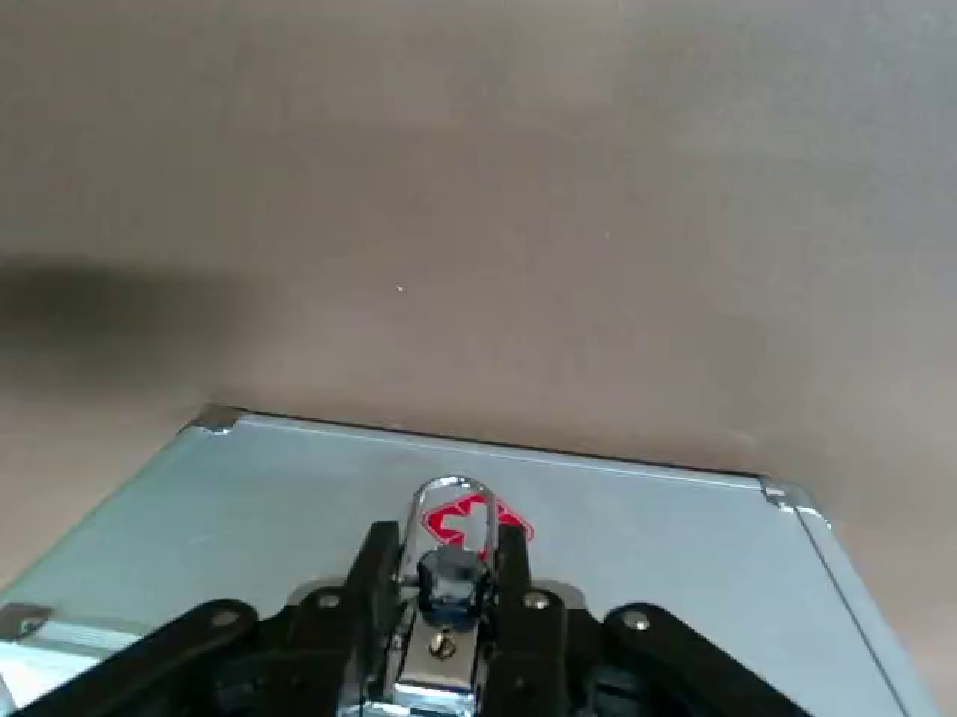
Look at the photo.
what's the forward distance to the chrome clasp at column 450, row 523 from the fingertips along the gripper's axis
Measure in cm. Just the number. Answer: 2.7
